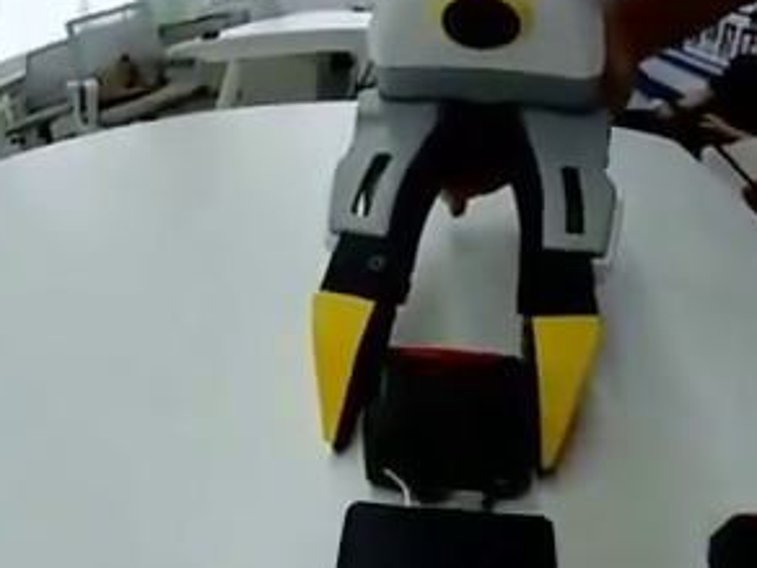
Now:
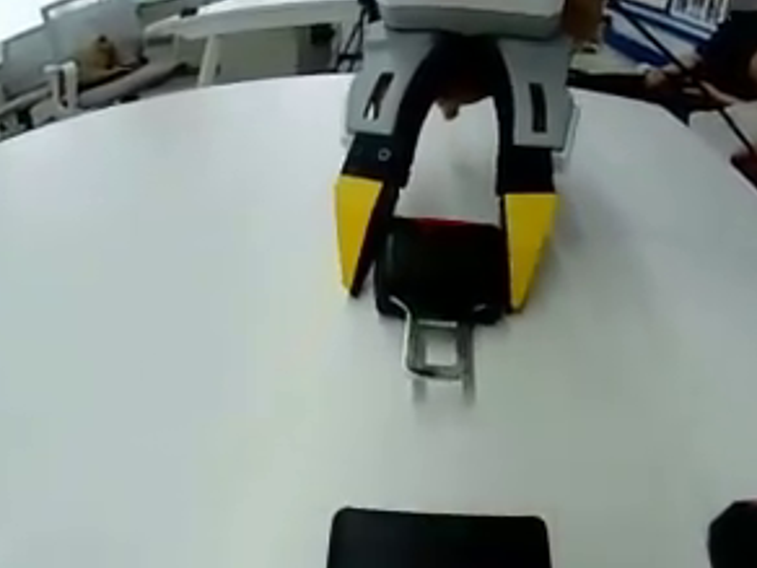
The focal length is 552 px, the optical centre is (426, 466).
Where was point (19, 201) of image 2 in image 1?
[43, 211]
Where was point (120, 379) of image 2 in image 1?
[141, 385]
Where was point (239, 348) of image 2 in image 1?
[258, 360]
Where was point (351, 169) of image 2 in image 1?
moved
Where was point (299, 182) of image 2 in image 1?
[318, 205]
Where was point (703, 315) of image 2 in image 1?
[708, 341]
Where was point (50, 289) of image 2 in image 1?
[73, 296]
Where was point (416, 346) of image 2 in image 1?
moved
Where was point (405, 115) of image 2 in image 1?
moved
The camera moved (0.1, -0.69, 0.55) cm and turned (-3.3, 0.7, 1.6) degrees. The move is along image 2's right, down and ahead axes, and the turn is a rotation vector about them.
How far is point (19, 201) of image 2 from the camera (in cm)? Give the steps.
Match in image 1: (43, 211)
Lens distortion: too large to triangulate
Estimated depth ≈ 29.5 cm
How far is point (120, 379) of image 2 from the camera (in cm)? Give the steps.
Match in image 1: (141, 385)
Lens distortion: too large to triangulate
Estimated depth ≈ 18.2 cm
